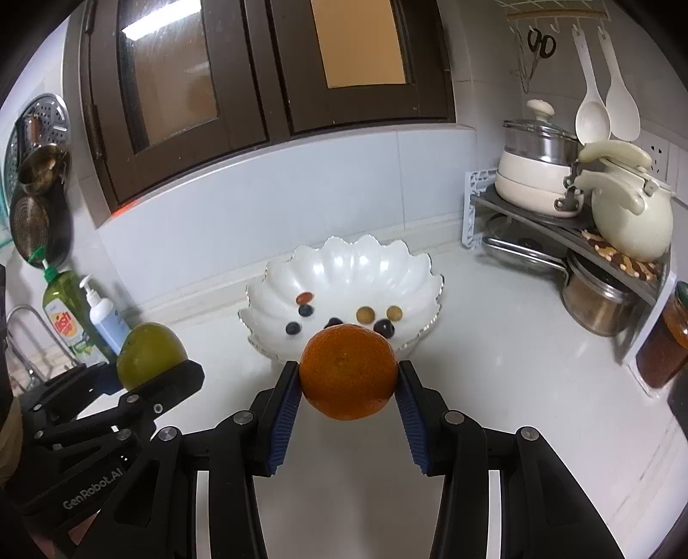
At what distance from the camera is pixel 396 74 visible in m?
0.393

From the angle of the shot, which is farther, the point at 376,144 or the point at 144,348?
the point at 376,144

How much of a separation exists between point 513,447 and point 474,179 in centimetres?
47.0

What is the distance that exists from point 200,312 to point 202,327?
48 millimetres

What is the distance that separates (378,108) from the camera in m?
0.419

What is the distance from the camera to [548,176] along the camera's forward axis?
28.5 centimetres

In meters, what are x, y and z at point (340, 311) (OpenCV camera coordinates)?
(-0.012, 0.025, 0.411)

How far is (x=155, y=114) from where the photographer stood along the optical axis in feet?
1.014

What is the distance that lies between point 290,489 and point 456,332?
0.959 feet

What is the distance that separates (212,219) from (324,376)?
1.326 ft

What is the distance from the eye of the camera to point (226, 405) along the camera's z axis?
0.305 m

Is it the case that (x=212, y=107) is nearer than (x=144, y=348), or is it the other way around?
(x=144, y=348)

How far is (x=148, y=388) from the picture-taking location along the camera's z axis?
94mm

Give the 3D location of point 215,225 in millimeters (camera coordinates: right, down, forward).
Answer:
(-229, -121, 406)

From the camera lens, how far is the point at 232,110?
1.160 ft

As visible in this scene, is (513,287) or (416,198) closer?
(513,287)

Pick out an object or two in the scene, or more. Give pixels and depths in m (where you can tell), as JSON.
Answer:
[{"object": "metal rack", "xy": [559, 224], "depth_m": 0.297}, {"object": "cream kettle", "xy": [630, 215]}, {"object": "apple", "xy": [151, 359], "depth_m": 0.107}, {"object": "jar", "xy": [662, 344]}, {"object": "white scalloped bowl", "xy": [353, 269], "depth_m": 0.466}, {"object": "orange", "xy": [348, 372], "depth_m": 0.101}]

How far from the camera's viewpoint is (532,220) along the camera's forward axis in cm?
32.3
